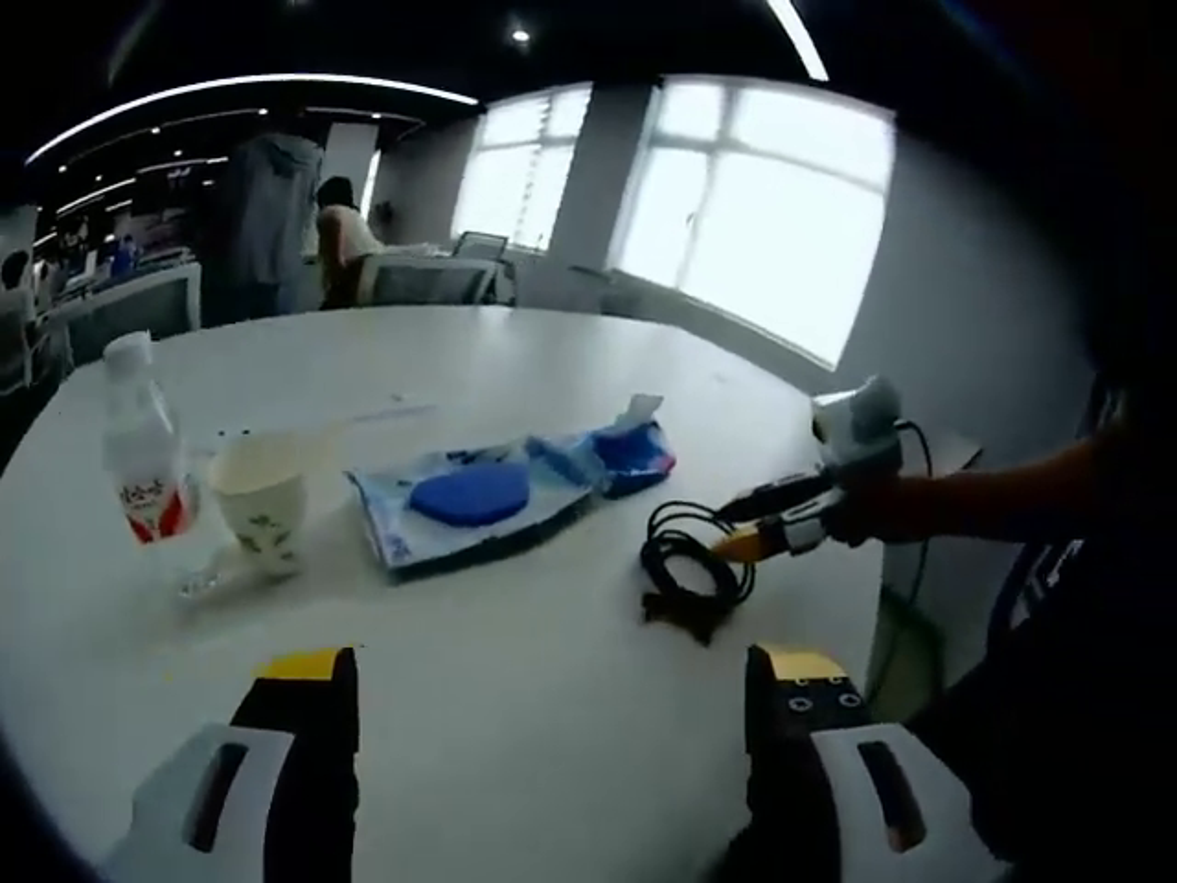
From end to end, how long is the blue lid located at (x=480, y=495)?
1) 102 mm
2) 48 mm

1) 102 mm

